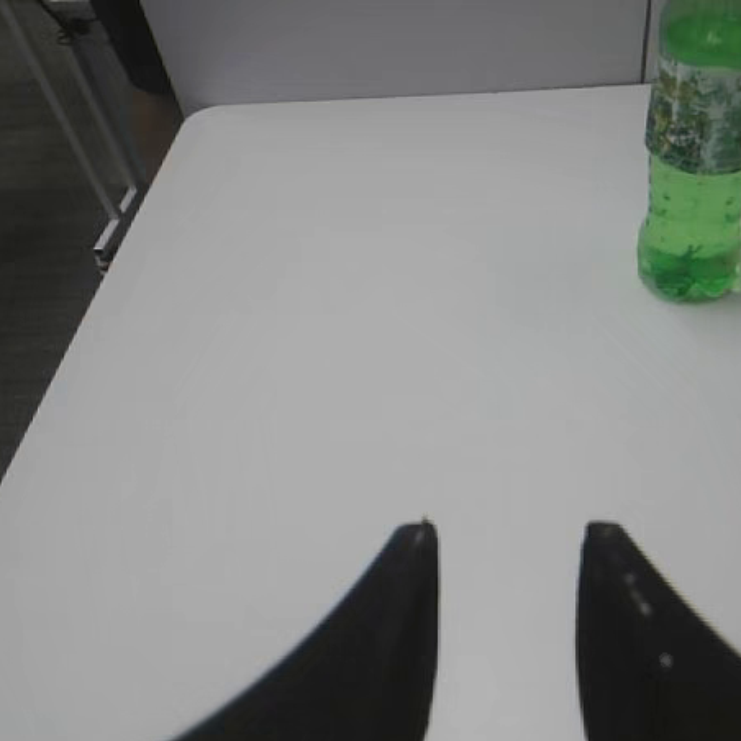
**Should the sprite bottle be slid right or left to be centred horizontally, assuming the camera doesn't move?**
left

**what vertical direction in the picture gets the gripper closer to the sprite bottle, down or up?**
up

